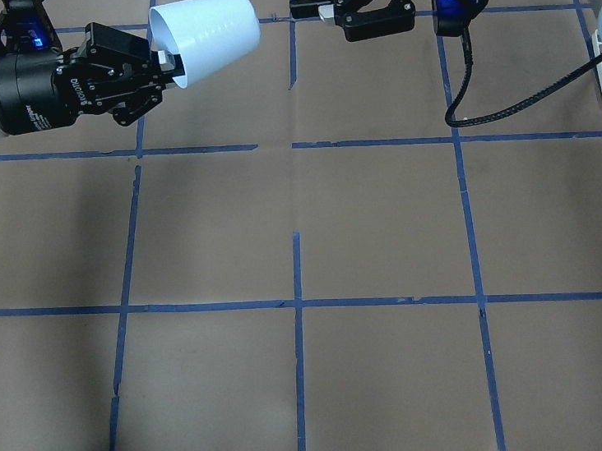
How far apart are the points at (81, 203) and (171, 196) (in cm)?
13.6
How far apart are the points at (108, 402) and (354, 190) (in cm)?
44.2
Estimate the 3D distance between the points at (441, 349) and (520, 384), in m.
0.105
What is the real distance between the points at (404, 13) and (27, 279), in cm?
65.2
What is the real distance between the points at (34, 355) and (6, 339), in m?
0.048
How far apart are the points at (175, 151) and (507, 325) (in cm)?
53.6
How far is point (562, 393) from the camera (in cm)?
72.2
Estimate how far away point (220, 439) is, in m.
0.719
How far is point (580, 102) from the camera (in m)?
0.888
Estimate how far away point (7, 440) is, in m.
0.736
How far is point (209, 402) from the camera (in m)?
0.740
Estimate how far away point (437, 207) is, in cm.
83.2
